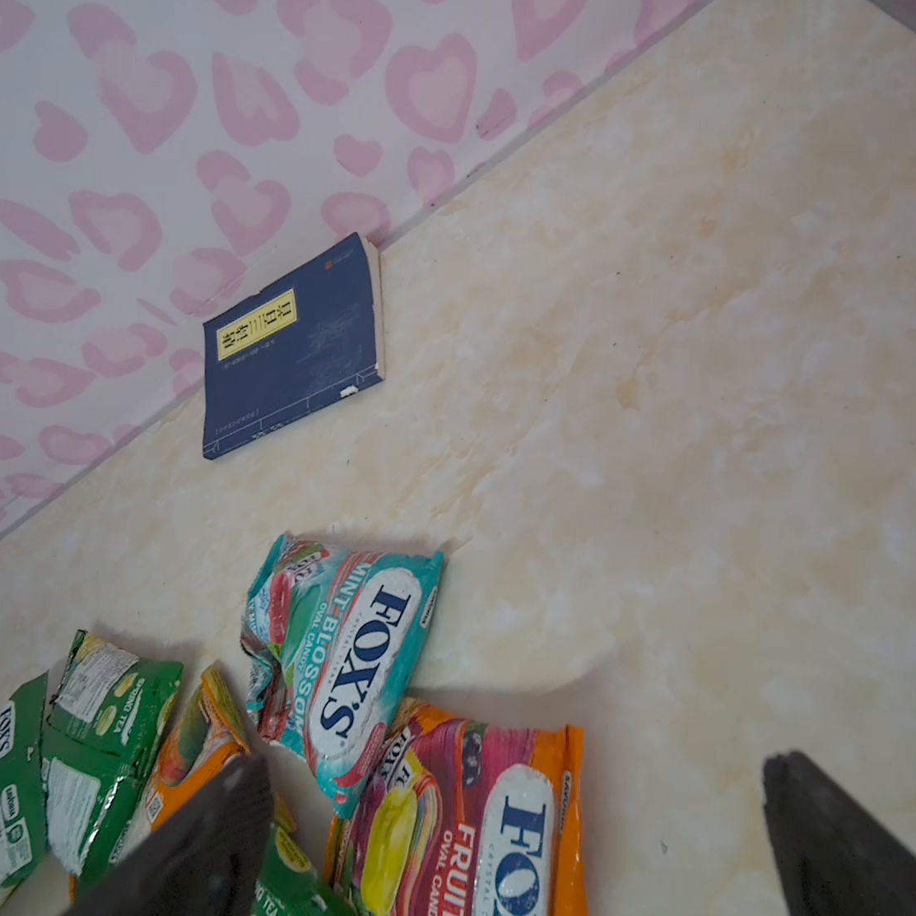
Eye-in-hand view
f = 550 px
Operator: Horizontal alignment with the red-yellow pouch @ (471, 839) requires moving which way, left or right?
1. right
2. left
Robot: 2.
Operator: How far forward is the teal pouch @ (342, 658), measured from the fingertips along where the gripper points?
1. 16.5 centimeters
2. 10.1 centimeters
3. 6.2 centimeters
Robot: 1.
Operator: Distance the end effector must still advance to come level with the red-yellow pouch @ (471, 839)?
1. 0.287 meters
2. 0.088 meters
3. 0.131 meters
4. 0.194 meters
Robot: 2.
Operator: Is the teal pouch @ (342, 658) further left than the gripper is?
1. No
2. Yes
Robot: 2.
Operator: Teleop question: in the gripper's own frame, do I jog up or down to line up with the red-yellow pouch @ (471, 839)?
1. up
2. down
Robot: 2.
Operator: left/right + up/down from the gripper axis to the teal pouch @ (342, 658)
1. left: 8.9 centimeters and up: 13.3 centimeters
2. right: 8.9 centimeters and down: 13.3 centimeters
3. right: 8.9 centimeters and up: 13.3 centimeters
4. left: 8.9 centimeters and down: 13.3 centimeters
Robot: 4.
